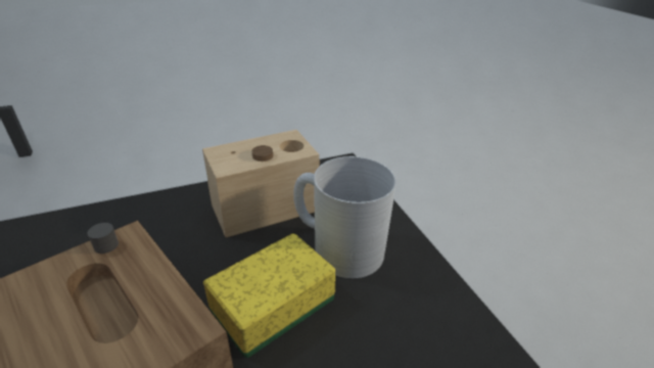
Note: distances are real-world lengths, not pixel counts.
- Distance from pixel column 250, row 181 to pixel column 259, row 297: 12.7 cm
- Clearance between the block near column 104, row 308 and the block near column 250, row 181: 7.2 cm
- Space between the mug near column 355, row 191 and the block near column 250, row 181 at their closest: 2.1 cm
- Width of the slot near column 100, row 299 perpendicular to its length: 3.0 cm
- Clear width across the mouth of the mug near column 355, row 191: 6.9 cm
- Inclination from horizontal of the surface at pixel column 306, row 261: 0°
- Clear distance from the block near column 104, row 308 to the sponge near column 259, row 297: 1.3 cm
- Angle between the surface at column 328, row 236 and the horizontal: 89°
